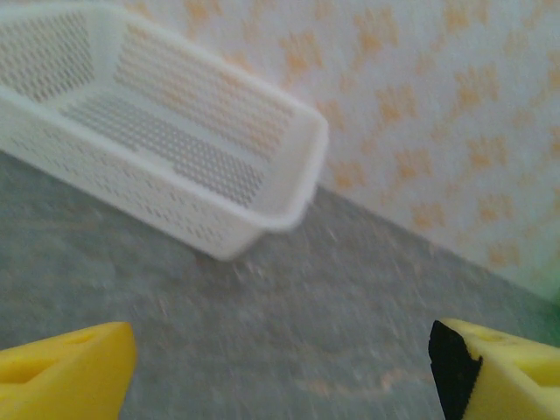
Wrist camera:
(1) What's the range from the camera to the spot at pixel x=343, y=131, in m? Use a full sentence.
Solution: In camera coordinates, the spot at pixel x=343, y=131 has a depth of 0.489 m.
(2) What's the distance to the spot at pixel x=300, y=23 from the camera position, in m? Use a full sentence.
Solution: From the viewpoint of this photo, the spot at pixel x=300, y=23 is 0.422 m away.
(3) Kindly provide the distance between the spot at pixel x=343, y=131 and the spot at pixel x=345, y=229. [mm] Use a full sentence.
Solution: Measured in 3D, the distance from the spot at pixel x=343, y=131 to the spot at pixel x=345, y=229 is 139 mm.
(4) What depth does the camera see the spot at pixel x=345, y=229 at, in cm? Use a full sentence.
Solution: The spot at pixel x=345, y=229 lies at roughly 48.5 cm from the camera.
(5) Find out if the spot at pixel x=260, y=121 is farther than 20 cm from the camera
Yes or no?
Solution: Yes.
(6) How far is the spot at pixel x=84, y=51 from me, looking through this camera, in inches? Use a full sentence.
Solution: The estimated depth of the spot at pixel x=84, y=51 from the camera is 17.3 in.
